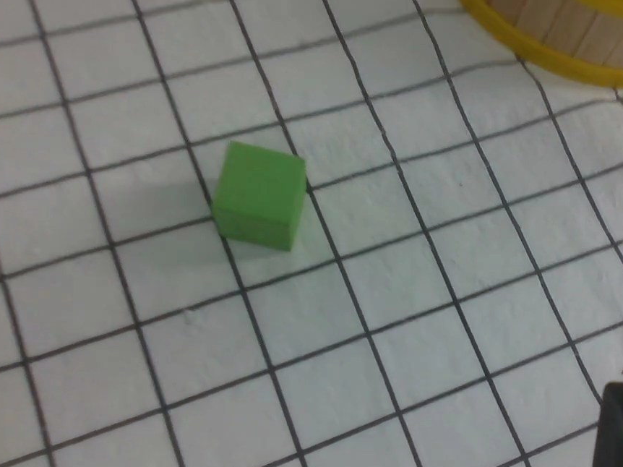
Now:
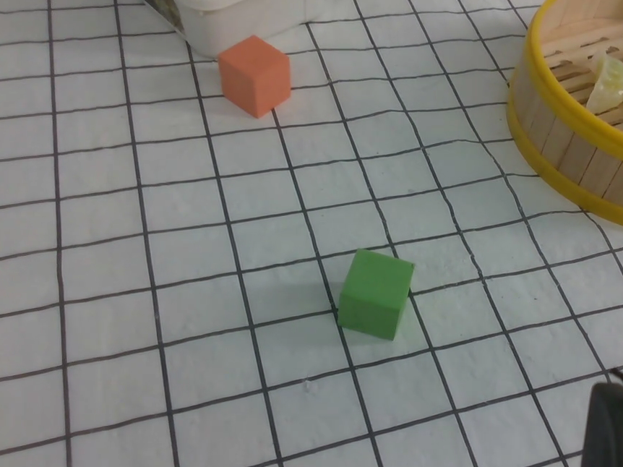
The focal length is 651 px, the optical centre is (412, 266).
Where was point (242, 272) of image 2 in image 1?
[92, 172]
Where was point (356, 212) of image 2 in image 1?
[232, 77]
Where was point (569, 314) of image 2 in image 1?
[499, 202]
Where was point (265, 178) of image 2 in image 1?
[107, 33]
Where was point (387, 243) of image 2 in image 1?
[275, 121]
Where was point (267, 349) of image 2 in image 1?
[135, 274]
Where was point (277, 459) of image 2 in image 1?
[160, 408]
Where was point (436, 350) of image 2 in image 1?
[343, 260]
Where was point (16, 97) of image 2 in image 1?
out of view
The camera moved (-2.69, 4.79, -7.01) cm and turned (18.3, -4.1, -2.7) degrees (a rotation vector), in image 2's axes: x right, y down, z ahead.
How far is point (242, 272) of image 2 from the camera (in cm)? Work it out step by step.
In image 1: (92, 172)
Lens distortion: small
Corrected for the turn = (92, 172) rotated by (-18.3, 4.1, 2.7) degrees = (147, 368)
Disparity in y = 368 - 272 = 96 px
Pixels from centre = 368 - 266 = 102 px
Depth = (focal length · move down - pixels from centre · move ahead) / disparity = (651 · 4.79 - 102 · (-7.01)) / 96 = (3118.29 - (-715.02)) / 96 = 3833.31 / 96 = 39.9 cm
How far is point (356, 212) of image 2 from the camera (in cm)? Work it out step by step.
In image 1: (232, 77)
Lens distortion: small
Corrected for the turn = (232, 77) rotated by (-18.3, 4.1, 2.7) degrees = (292, 285)
Disparity in y = 285 - 212 = 73 px
Pixels from centre = 285 - 266 = 19 px
Depth = (focal length · move down - pixels from centre · move ahead) / disparity = (651 · 4.79 - 19 · (-7.01)) / 73 = (3118.29 - (-133.19)) / 73 = 3251.48 / 73 = 44.5 cm
